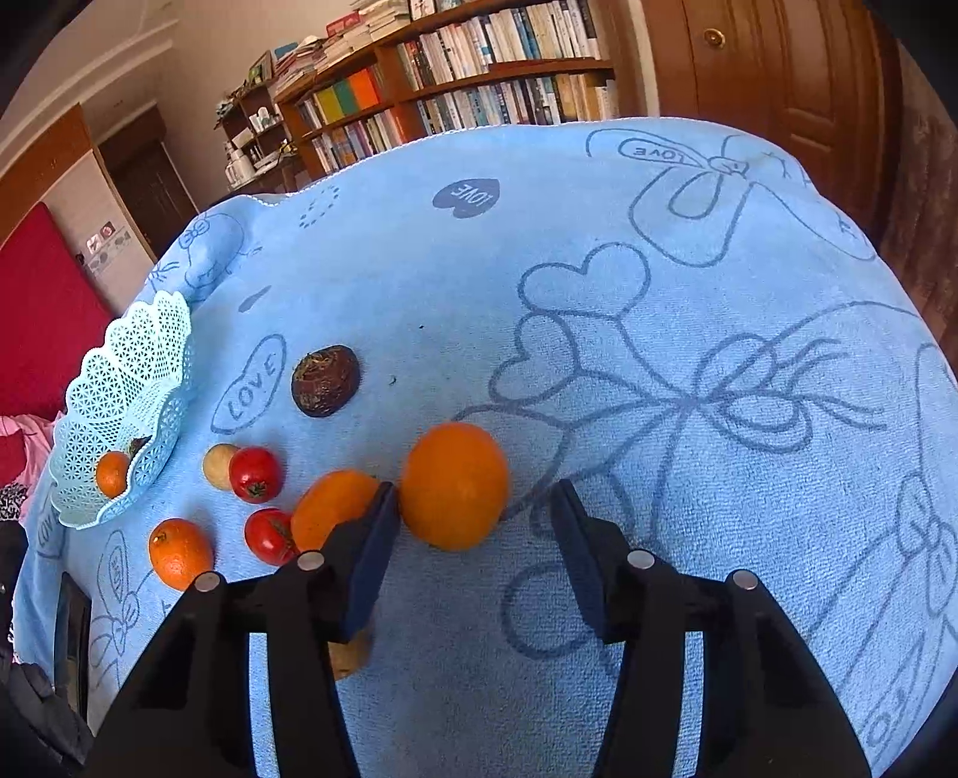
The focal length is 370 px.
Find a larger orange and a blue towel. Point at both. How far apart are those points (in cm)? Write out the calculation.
Larger orange: pixel (454, 487), depth: about 11.2 cm
Blue towel: pixel (646, 303), depth: about 17.0 cm
Offset in the image plane: about 12.0 cm
Depth offset = 17.0 - 11.2 = 5.8 cm
Straight-line distance = sqrt(offset in the image plane^2 + depth offset^2) = sqrt(12.0^2 + 5.8^2) = 13.3 cm
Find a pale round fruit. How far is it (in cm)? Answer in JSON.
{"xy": [217, 458], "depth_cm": 15.8}
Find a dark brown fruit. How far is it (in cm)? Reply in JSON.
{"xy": [324, 376], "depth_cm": 17.5}
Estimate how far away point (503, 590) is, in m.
0.113
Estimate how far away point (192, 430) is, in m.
0.207
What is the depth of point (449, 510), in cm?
11.1
